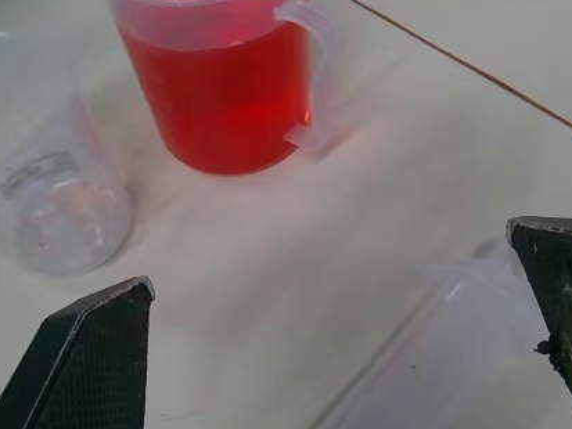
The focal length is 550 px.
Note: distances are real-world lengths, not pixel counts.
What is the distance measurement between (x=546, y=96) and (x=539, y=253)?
0.25 metres

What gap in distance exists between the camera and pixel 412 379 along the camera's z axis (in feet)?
0.70

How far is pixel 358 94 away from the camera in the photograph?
309mm

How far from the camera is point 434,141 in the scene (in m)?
0.29

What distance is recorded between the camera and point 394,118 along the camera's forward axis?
0.30 m

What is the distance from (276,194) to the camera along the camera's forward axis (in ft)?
0.89

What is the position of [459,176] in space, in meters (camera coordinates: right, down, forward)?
(0.086, -0.019, 0.275)

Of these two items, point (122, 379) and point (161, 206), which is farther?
point (161, 206)

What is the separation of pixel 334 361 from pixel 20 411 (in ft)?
0.56

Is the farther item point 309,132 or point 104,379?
point 309,132

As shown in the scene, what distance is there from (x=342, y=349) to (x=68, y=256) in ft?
0.42

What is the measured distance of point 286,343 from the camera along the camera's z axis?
0.734ft

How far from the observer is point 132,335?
9.1cm

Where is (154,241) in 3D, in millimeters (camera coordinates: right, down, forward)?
(-61, 13, 254)

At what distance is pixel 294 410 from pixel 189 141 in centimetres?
13.4

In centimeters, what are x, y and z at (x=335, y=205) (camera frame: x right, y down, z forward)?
(2.4, -0.4, 26.6)

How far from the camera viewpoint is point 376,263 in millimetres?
247

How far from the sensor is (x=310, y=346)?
0.732 feet

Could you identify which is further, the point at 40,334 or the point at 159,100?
the point at 159,100

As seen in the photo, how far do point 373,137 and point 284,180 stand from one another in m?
0.05

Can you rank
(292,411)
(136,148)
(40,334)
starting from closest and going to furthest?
(40,334)
(292,411)
(136,148)

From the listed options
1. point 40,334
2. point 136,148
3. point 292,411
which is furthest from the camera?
point 136,148

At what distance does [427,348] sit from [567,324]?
14.6 cm
